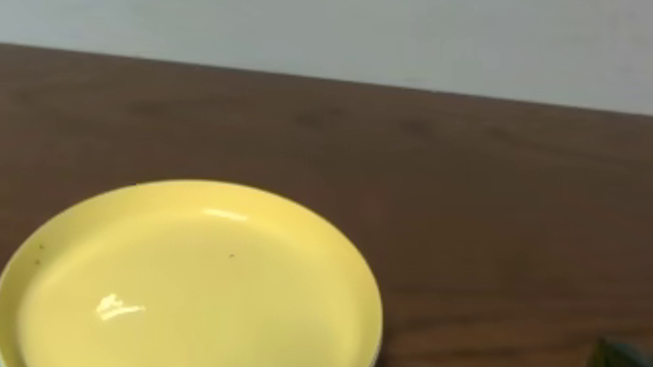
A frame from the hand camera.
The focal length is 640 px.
(1) Of the surface at x=75, y=152 and the surface at x=348, y=364, which lies nearer to the camera? Use a full sentence.
Solution: Between the surface at x=75, y=152 and the surface at x=348, y=364, the one closer to the camera is the surface at x=348, y=364.
(2) Where along the depth axis is the surface at x=34, y=152, counting from the camera (inches)? Use a full sentence.
Solution: The camera is separated from the surface at x=34, y=152 by 17.3 in.
(3) camera to the surface at x=614, y=198 distance pls
Give it in inches. Use a full sentence.
Solution: The surface at x=614, y=198 sits 19.6 in from the camera.
